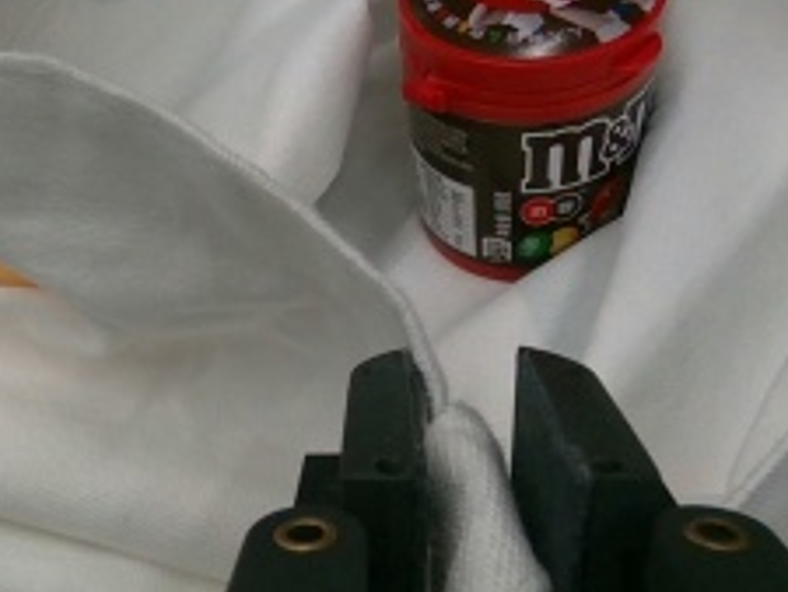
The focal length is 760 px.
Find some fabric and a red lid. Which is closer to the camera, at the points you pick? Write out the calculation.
Fabric: at (40, 436), depth: about 12.1 cm
Red lid: at (530, 43), depth: about 16.6 cm
Depths: 12.1 < 16.6
Answer: fabric
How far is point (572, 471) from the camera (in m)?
0.08
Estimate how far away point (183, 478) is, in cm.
12.2
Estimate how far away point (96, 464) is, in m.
0.12
